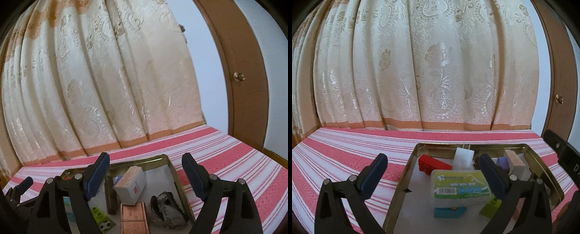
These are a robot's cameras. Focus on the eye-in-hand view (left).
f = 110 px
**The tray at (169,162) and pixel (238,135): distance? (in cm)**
Around 72.5 cm.

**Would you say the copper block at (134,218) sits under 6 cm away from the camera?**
No.

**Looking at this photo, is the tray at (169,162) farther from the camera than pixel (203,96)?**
No.

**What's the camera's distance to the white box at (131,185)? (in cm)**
Around 16.1 cm.

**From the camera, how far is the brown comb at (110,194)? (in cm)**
Around 17.2 cm.

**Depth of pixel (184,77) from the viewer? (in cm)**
Around 36.5 cm.

